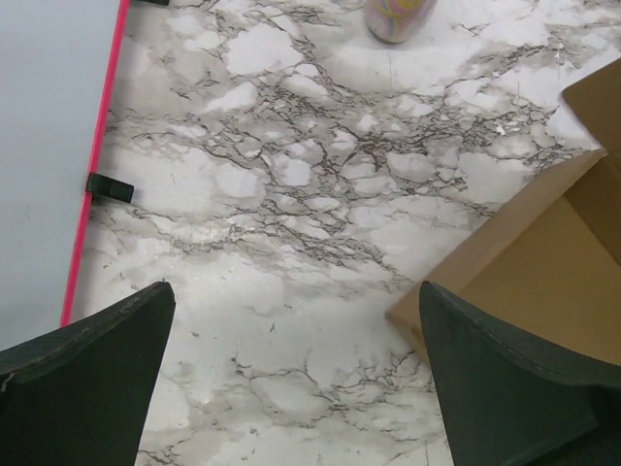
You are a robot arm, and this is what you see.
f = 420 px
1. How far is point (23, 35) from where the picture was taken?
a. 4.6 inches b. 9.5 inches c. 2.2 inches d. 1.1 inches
b
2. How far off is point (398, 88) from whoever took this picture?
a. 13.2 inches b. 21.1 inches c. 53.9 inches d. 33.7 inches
a
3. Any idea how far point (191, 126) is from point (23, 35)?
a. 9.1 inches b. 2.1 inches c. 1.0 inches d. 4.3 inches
d
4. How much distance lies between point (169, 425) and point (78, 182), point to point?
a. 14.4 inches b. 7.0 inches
b
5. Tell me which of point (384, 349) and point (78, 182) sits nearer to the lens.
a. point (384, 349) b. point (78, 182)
b
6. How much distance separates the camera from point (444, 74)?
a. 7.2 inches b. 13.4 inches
b
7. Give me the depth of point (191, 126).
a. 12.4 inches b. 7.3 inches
a
